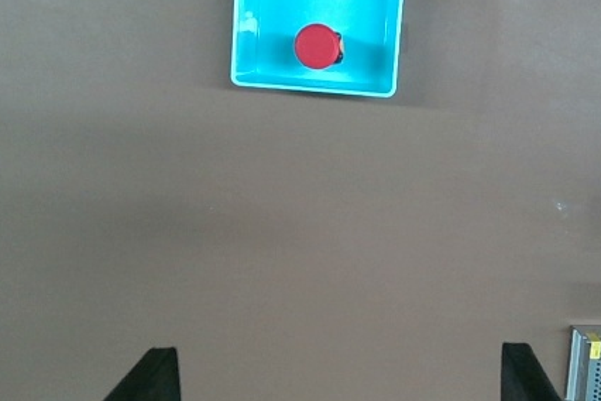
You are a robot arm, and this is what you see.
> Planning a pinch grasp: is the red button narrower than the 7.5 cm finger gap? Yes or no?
yes
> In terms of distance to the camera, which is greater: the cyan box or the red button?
the cyan box
